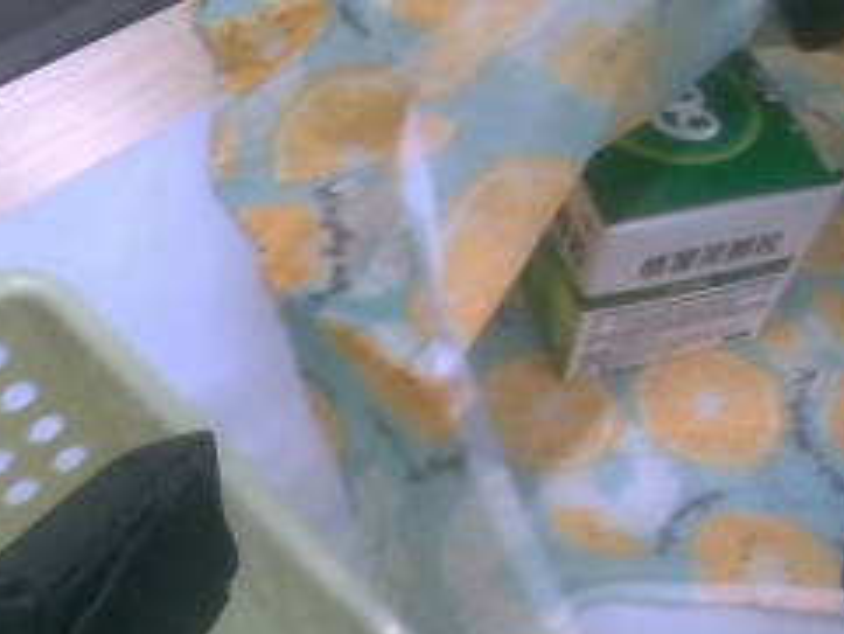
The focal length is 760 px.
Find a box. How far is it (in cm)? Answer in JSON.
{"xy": [702, 211], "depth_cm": 20.7}
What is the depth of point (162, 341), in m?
0.26
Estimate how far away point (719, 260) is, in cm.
22.6
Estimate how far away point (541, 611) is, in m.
0.16
